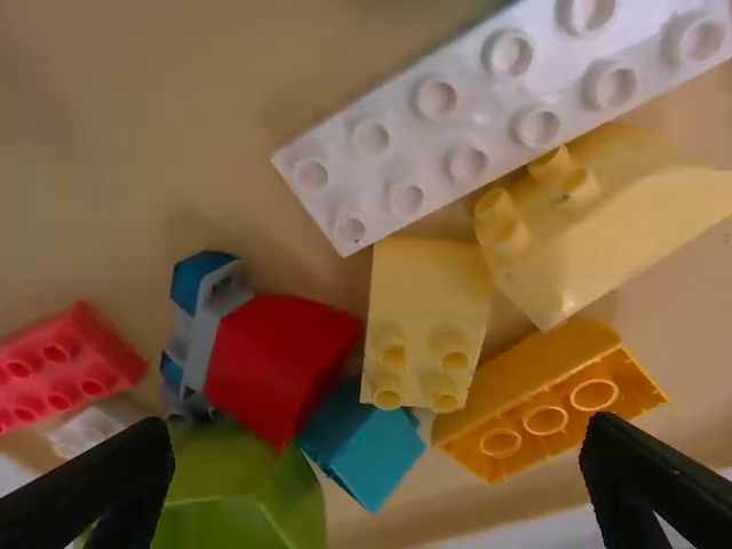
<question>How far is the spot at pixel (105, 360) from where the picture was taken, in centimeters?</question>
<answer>Depth: 14.4 centimeters.</answer>
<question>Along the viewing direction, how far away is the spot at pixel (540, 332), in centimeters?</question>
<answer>That's 14.4 centimeters.</answer>
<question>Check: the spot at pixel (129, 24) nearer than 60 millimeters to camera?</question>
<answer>no</answer>
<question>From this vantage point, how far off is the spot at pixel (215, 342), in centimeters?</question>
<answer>12.4 centimeters, roughly.</answer>
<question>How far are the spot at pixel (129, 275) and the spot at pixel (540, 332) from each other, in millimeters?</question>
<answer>About 131 millimeters apart.</answer>
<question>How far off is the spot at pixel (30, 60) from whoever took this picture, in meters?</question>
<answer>Maybe 0.102 meters.</answer>
